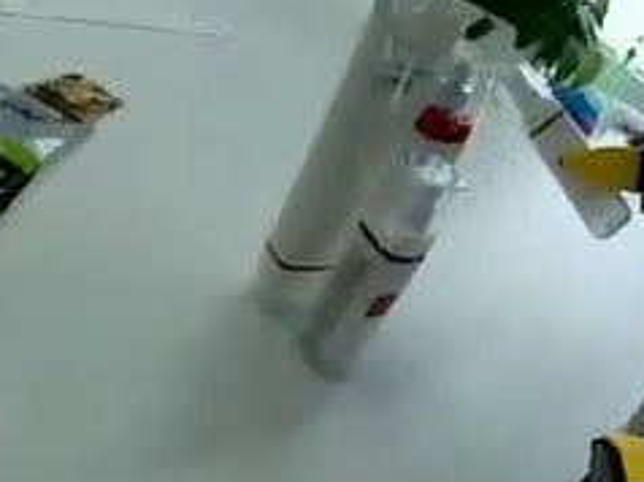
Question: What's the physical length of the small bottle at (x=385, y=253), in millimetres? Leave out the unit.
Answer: 154

